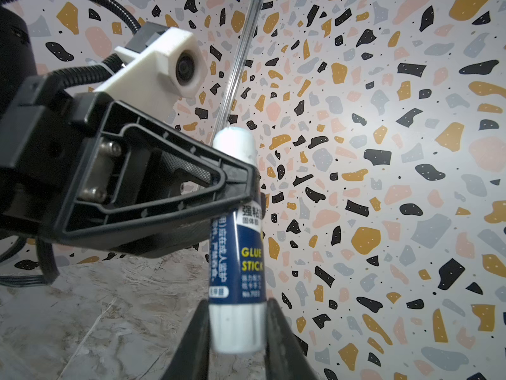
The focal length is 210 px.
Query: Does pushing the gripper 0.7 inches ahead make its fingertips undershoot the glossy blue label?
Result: No
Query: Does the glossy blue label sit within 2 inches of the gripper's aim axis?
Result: Yes
